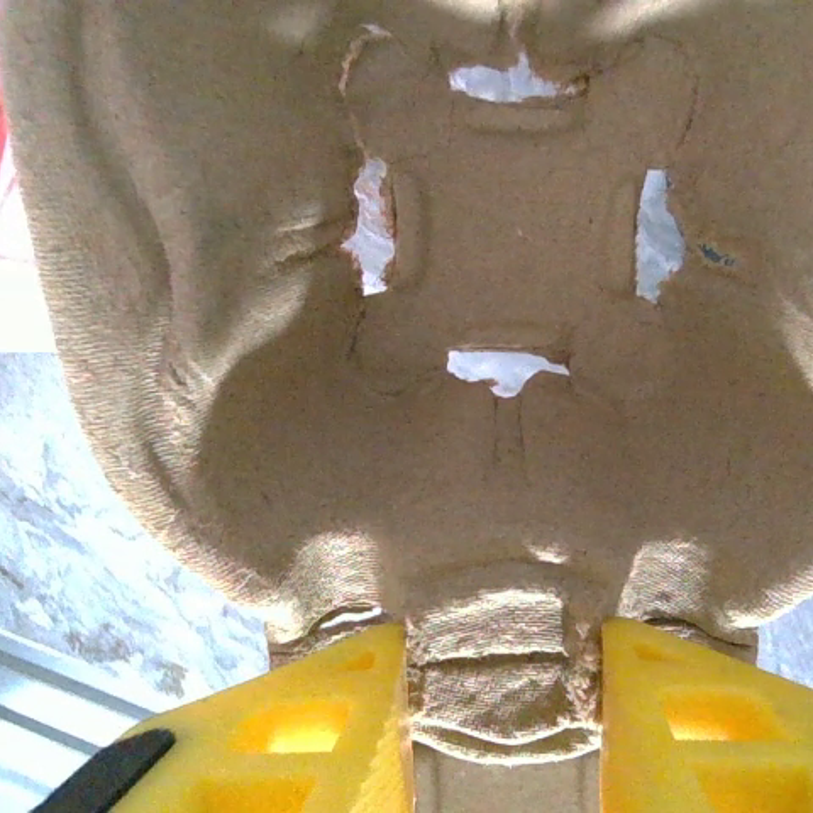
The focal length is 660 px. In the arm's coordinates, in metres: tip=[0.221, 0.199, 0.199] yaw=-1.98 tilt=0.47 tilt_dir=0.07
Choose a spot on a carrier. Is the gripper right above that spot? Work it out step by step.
Carrier: pixel (512, 254)
Spot straight below the gripper: (504, 657)
Error right in the picture: about 0.001 m
Error up in the picture: about 0.058 m
Picture right, in the arm's axes = (cos(yaw), sin(yaw)) = (cos(-1.98), sin(-1.98)) = (-0.398, -0.917)
Picture up, in the arm's axes = (-sin(yaw), cos(yaw)) = (0.917, -0.398)
Move = error right * picture right + error up * picture up = 0.001 * (-0.398, -0.917) + 0.058 * (0.917, -0.398) = (0.053, -0.024) m
Goal = tip + move = (0.221, 0.199) + (0.053, -0.024) = (0.274, 0.175) m
Length of the move = sqrt(0.053^2 + (-0.024)^2) = 0.058 m
Lined up (within 0.02 m)? 0.058 >= 0.02, so no
